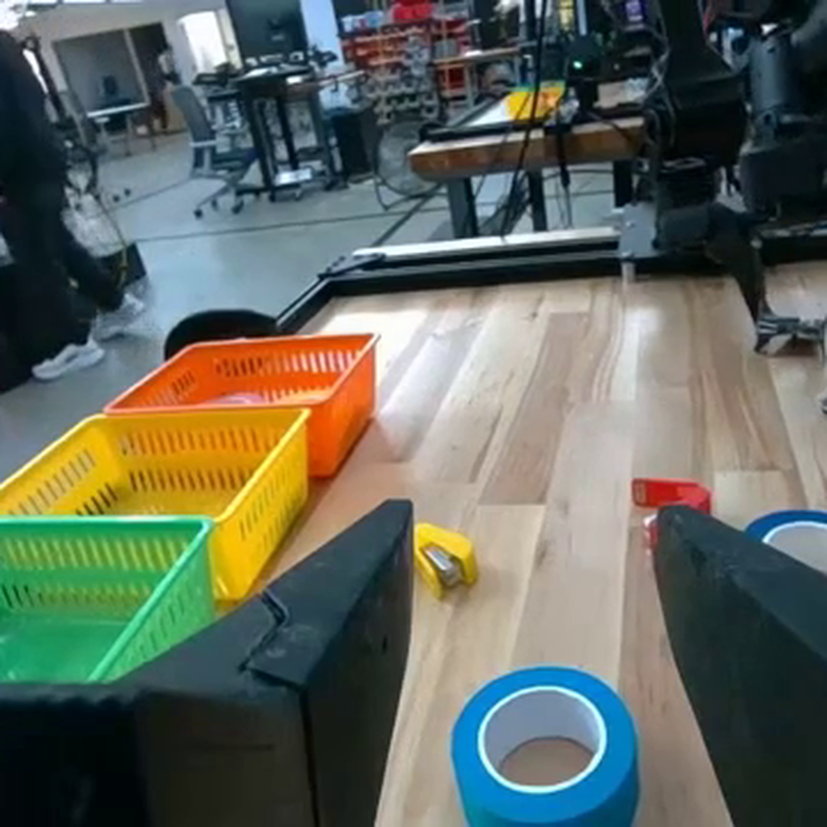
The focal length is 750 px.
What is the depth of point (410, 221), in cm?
465.0
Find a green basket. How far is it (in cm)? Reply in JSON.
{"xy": [42, 598], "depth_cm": 36.9}
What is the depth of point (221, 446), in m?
0.446
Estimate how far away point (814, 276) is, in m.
0.644
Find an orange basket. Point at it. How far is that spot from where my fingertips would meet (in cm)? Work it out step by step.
Where the fingertips would meet: at (538, 550), depth ≈ 11.0 cm
Orange basket: at (292, 371), depth ≈ 54.0 cm
Ahead = object depth - fingertip depth = 54.0 - 11.0 = 43.0 cm
Right of the fingertips ≈ -13.8 cm
Down from the fingertips ≈ -5.5 cm
Straight-line distance = √(ahead² + right² + down²) = √(43.0² + (-13.8)² + (-5.5)²) = 45.5 cm
